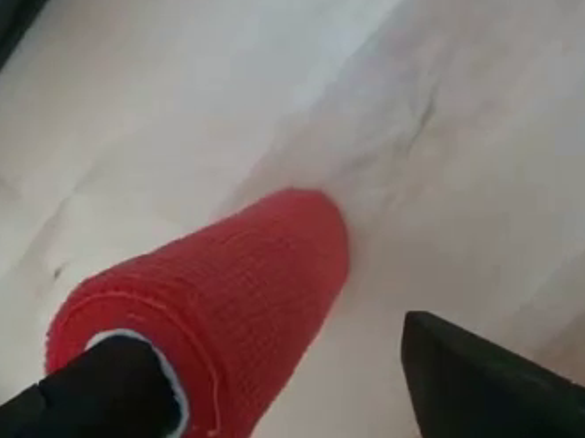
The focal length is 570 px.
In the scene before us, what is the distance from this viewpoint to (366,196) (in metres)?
0.187

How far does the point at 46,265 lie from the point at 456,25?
166 millimetres

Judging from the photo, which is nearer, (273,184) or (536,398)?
(536,398)

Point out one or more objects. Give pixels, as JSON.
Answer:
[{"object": "red tube", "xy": [220, 322]}]

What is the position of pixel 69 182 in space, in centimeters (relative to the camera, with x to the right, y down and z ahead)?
(-8.3, -1.4, 20.7)

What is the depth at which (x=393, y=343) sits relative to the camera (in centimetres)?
18.9

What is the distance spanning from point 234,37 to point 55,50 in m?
0.068

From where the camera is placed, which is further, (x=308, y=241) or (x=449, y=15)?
(x=449, y=15)

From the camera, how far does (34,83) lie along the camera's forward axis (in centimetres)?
20.6

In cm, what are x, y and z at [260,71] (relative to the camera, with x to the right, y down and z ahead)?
(-1.1, -4.8, 19.0)

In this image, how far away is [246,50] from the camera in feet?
0.624

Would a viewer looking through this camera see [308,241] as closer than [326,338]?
Yes

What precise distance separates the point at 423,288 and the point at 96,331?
0.384 ft

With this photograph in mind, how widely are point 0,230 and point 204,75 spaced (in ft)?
0.334

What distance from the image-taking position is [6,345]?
0.219m

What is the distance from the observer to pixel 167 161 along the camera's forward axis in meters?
0.199

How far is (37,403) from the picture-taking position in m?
0.066

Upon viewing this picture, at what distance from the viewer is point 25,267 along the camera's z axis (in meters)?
0.214
